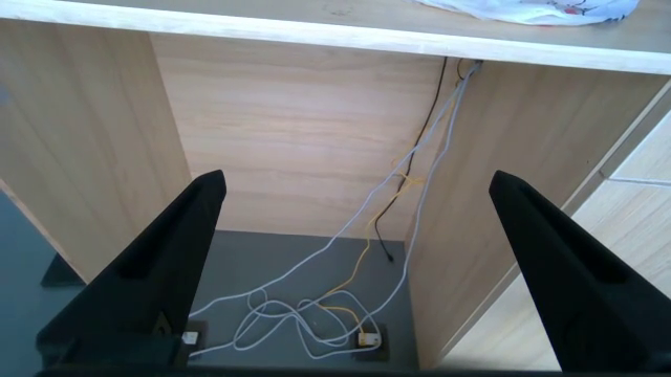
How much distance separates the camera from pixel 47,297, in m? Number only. 1.080
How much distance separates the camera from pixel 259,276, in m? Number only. 1.182
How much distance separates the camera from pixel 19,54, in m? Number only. 0.487
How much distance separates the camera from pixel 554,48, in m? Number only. 0.296
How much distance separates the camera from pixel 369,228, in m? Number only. 1.259
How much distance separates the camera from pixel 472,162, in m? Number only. 0.780
